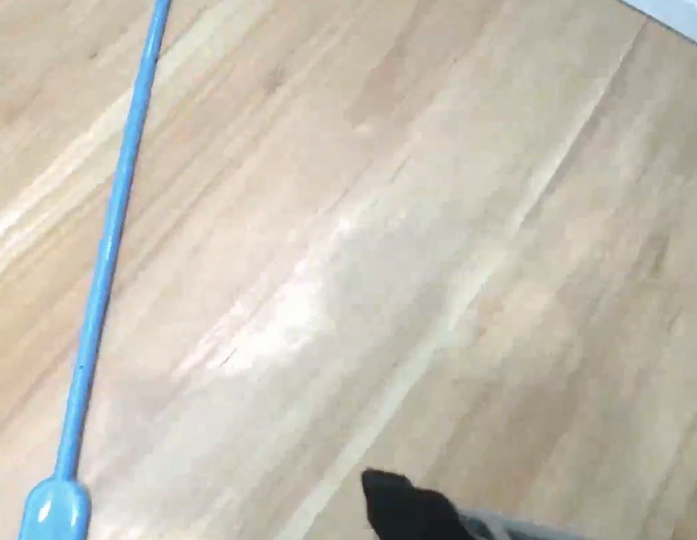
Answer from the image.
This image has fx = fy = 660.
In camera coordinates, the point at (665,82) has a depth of 13in.
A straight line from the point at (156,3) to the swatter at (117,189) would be 4in long.
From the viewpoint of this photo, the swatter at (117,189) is 10in away.
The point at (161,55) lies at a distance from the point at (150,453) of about 7in.
